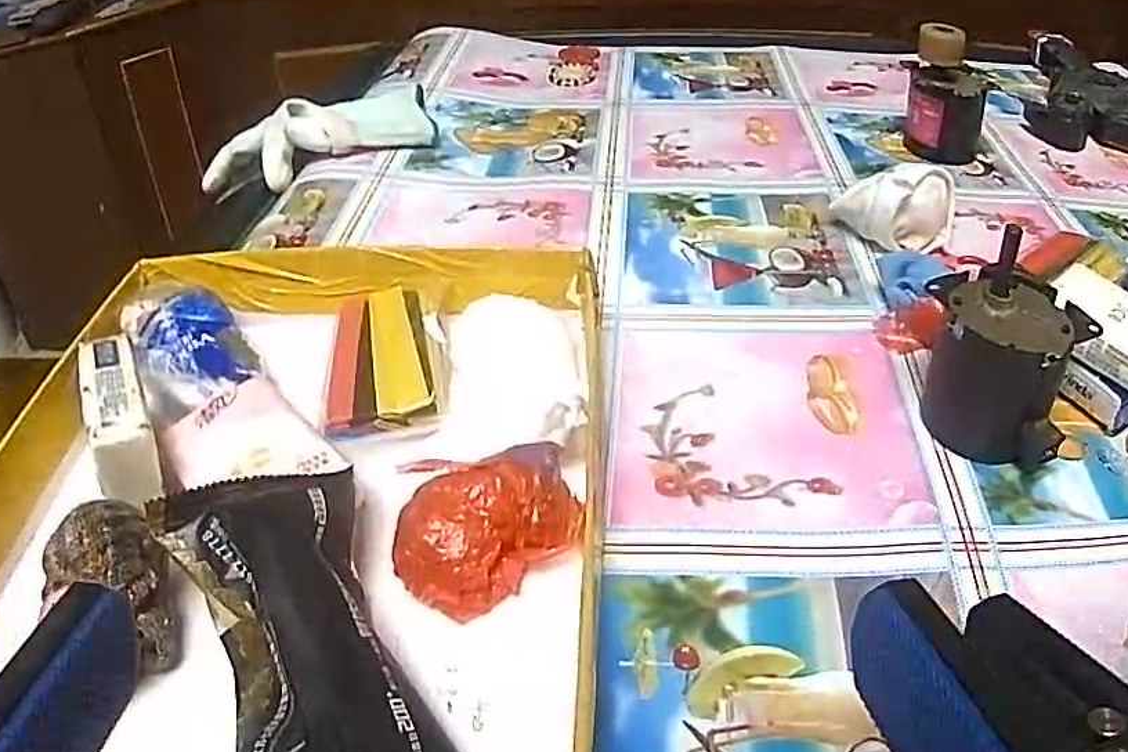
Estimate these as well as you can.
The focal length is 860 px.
Between the white sock and the black snack pouch, the object deeper in the scene is the white sock.
In this image, the depth of the white glove is roughly 56 cm.
The red crumpled bag has a width of 6 cm.
Of the two, the yellow-rimmed tray and the dark cylindrical motor, the one nearest the camera is the yellow-rimmed tray.
Depth comparison of the white soft wad and the red crumpled bag: the farther is the white soft wad.
